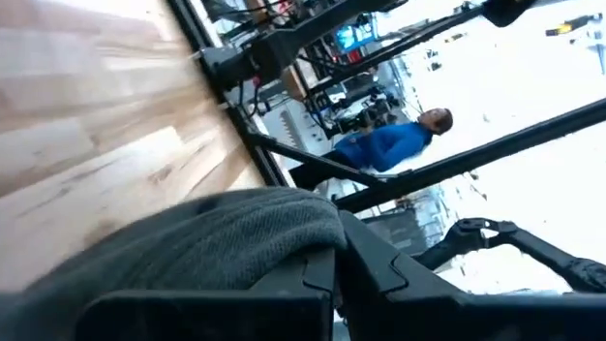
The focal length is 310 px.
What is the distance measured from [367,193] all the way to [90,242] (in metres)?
0.520

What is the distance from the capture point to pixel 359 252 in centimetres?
7.2

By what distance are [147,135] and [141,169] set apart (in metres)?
0.057

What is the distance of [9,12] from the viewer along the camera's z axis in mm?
292

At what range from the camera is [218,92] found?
654mm

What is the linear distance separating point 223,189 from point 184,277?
1.569ft

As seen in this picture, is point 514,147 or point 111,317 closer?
point 111,317

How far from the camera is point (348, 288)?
80mm

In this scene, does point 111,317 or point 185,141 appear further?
point 185,141

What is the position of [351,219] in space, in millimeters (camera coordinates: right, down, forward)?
(15, 15, 94)

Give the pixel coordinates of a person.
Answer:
[393,145]

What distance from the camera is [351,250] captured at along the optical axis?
7.6 cm

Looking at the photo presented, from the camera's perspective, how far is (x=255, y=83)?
64.8cm

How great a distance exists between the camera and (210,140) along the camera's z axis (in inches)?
22.10

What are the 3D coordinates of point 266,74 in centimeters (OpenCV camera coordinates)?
(-7.3, -19.2, 62.6)

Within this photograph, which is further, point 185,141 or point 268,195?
point 185,141

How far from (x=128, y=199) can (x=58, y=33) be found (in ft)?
0.634

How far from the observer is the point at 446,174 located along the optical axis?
25.18 inches
